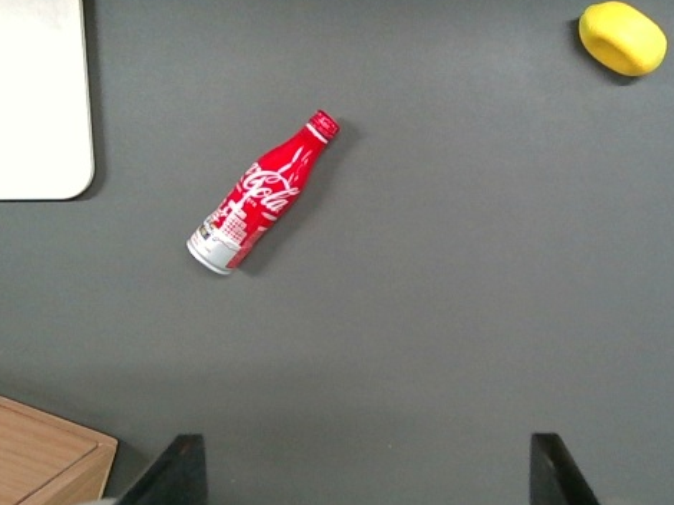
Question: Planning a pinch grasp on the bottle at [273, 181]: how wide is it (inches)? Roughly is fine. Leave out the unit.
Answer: 2

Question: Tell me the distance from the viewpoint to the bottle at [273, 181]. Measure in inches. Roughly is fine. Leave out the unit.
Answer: 21

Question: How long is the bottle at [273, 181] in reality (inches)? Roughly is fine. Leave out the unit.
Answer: 7

